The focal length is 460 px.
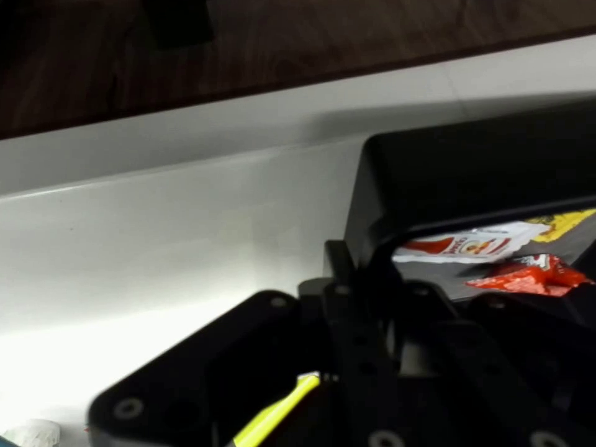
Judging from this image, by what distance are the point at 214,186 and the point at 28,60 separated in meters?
0.175

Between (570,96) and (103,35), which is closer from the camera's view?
(570,96)

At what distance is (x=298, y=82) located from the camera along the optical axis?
24.5cm

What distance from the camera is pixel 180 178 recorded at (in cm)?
19.9

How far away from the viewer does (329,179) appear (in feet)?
0.698

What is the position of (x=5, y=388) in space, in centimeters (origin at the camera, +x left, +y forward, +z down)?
(24.0, 36.1, 13.6)

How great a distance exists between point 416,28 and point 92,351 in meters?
0.305

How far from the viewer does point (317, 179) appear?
212 mm

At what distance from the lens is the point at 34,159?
0.204m

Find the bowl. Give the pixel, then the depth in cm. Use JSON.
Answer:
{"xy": [504, 171], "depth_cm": 13.9}

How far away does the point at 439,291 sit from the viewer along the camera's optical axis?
130 millimetres

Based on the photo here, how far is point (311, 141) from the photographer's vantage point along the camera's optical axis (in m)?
0.195

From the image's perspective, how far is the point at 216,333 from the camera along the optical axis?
10.5cm

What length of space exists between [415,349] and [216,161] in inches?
4.66

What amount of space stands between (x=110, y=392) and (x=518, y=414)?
0.073 m

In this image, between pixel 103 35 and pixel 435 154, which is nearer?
pixel 435 154

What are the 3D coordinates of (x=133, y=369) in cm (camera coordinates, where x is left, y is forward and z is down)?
(13.4, 36.2, 11.8)

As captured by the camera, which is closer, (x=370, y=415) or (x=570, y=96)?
(x=370, y=415)
